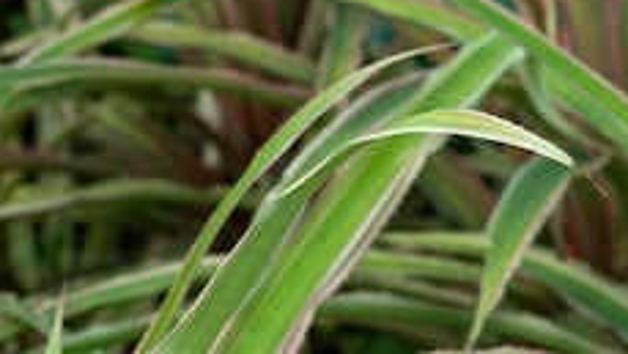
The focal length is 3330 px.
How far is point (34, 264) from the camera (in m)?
2.494
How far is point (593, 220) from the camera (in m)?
2.164
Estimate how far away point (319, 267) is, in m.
1.745
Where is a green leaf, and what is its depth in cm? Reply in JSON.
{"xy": [516, 231], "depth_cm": 194.6}
